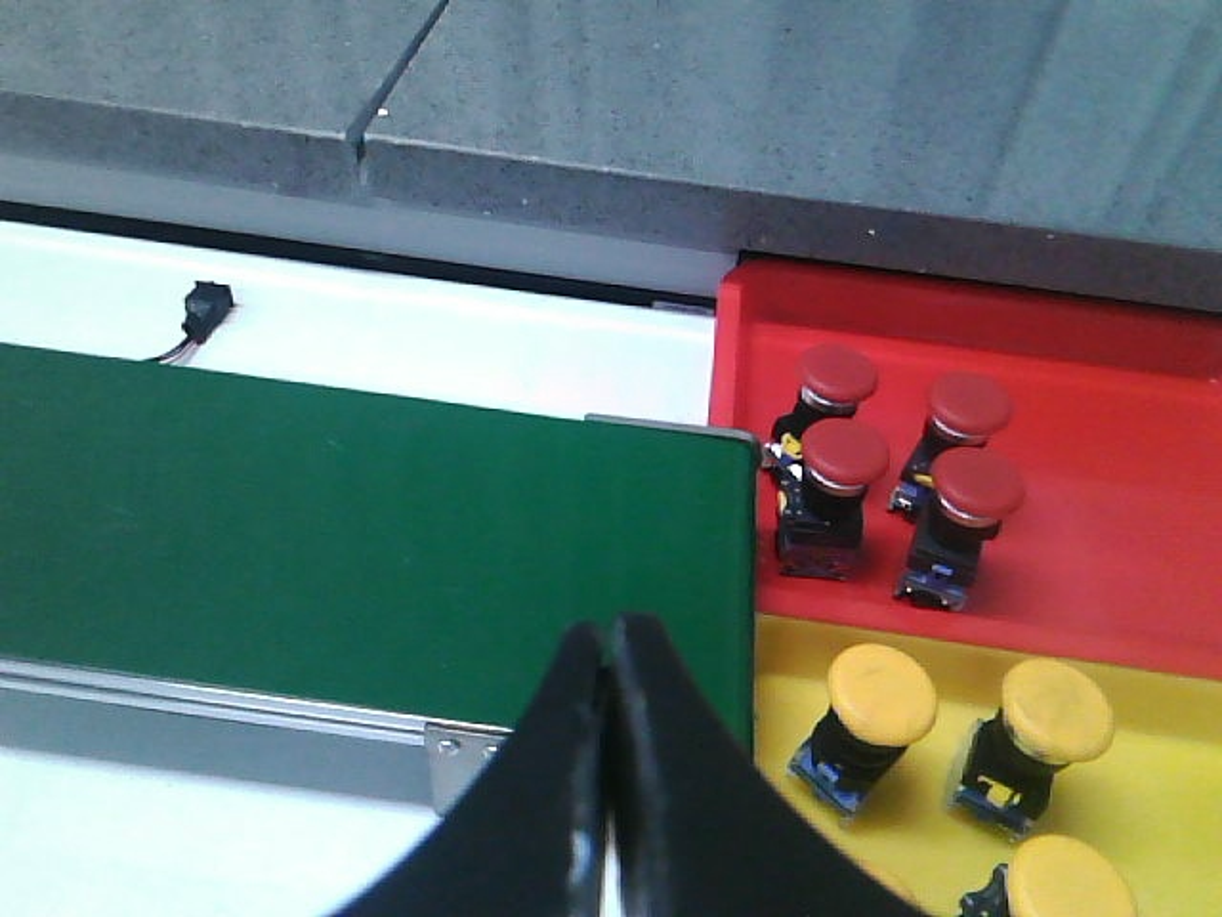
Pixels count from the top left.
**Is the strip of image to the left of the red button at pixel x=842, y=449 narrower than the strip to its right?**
No.

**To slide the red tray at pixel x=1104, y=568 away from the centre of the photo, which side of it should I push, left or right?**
Left.

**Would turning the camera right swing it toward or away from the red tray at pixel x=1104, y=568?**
Toward.

